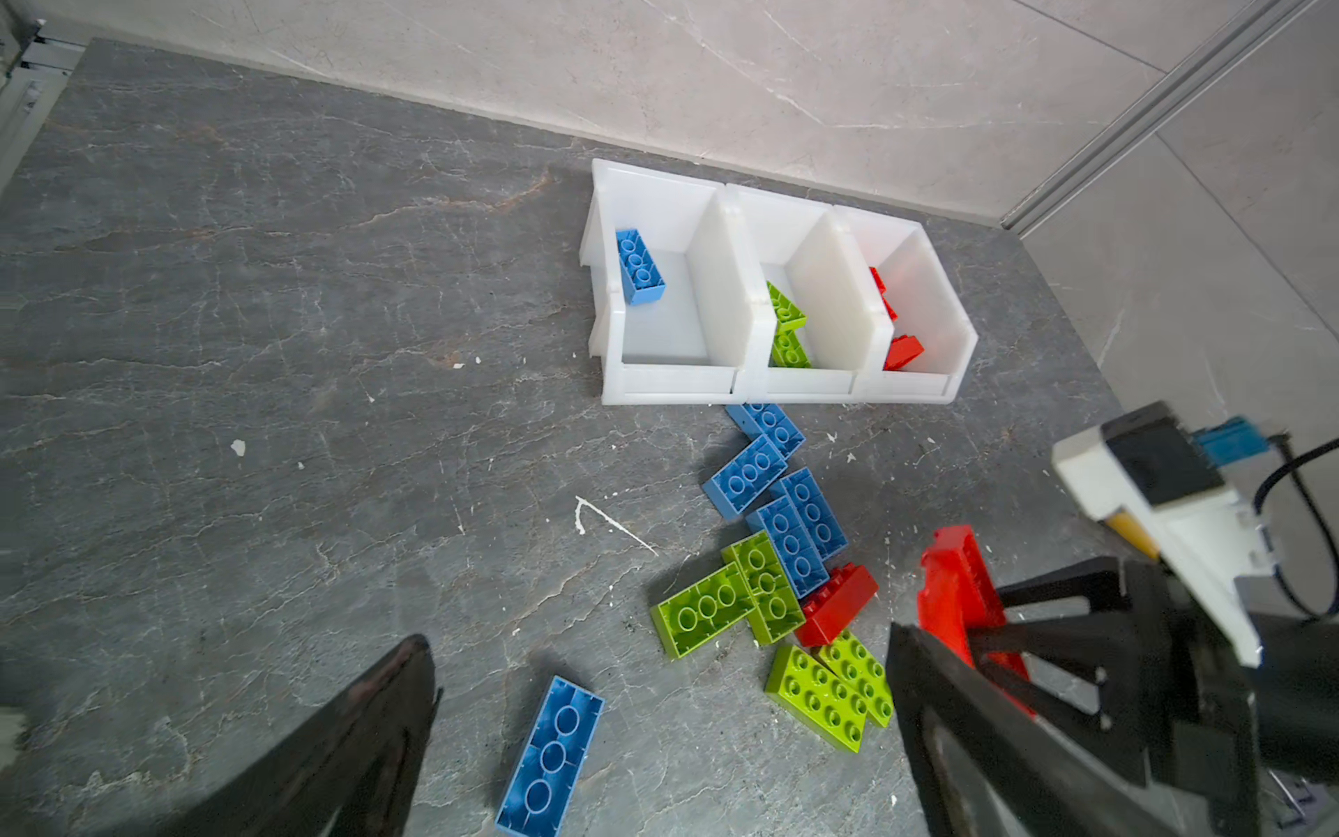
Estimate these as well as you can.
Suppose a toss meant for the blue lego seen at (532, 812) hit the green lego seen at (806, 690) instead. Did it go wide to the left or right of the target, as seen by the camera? right
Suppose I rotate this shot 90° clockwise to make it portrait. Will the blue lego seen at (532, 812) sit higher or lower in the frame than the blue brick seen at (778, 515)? higher
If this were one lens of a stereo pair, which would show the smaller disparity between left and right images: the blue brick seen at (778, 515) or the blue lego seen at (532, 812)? the blue brick
